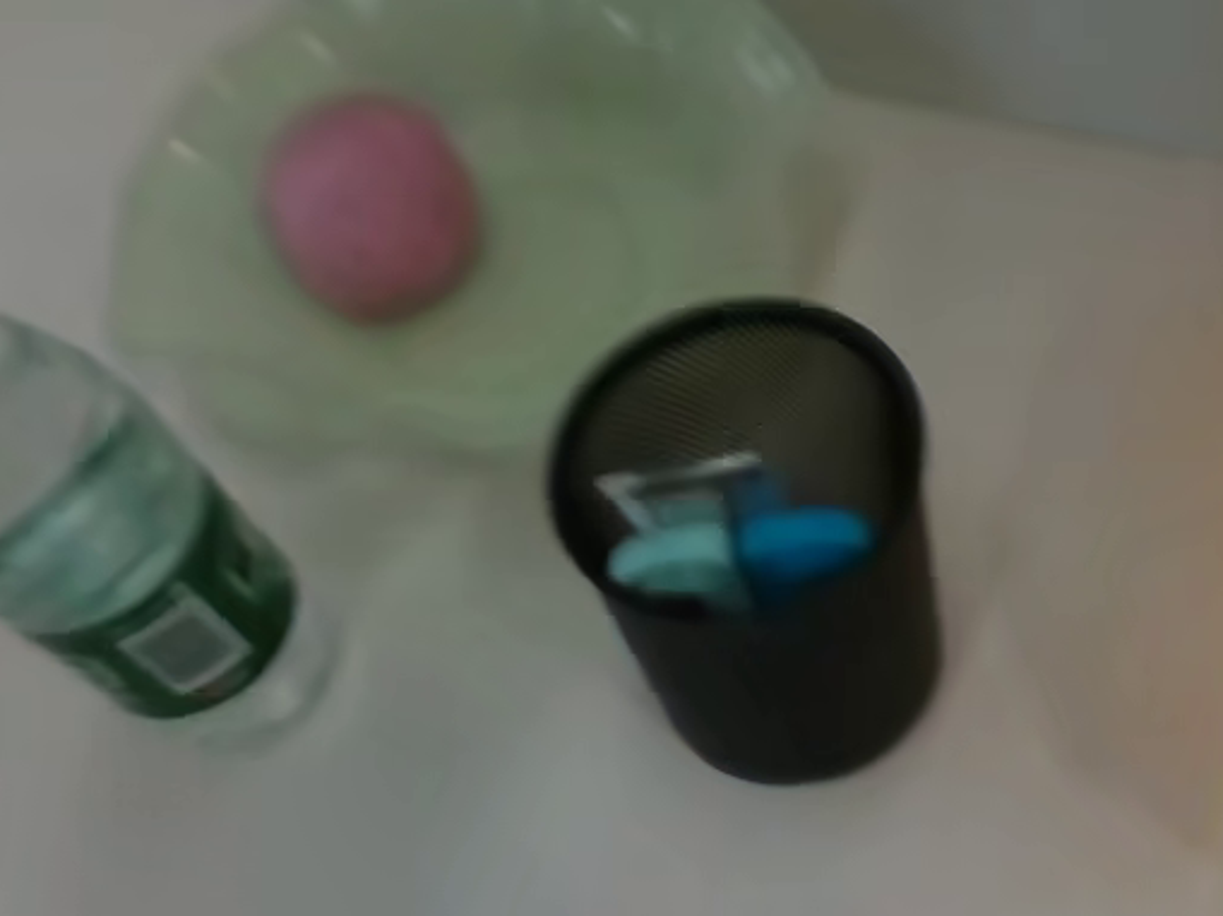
Query: Jaw opening for the peach (cm)? Reply in plain English.
Result: To grasp the peach, the gripper must open about 6.2 cm.
